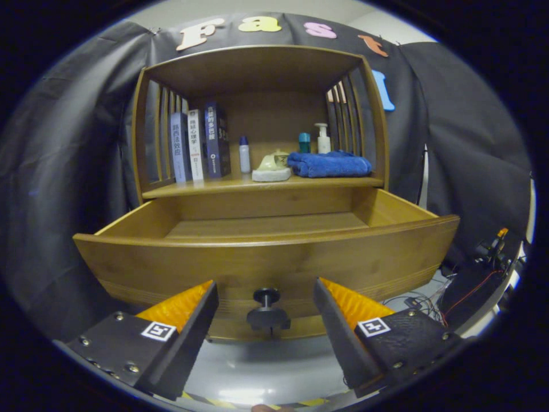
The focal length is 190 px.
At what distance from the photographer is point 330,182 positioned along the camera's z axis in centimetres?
36.6

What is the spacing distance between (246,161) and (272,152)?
141mm

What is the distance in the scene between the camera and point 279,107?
2.064 feet

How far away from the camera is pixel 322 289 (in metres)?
0.124

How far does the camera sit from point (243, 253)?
5.76 inches

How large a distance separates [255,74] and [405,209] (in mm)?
582

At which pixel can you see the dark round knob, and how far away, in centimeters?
[266,312], 13.4 centimeters

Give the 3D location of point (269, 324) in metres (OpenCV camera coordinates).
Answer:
(-0.003, 0.123, 0.138)

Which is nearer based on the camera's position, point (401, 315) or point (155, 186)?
point (401, 315)

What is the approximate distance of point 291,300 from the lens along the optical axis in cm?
16.5

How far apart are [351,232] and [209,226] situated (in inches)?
14.68

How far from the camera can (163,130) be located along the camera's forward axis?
42.0 centimetres

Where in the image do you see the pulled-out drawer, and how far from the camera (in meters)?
(267,252), 0.147 meters

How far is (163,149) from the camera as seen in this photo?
1.414ft

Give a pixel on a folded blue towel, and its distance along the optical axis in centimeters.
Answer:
(329, 163), 39.2 centimeters

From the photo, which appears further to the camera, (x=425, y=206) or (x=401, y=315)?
(x=425, y=206)

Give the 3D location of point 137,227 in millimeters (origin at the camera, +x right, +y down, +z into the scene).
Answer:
(-250, 42, 275)

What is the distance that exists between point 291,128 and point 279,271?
2.126ft

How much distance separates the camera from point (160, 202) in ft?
1.237

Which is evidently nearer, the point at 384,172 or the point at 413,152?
the point at 384,172
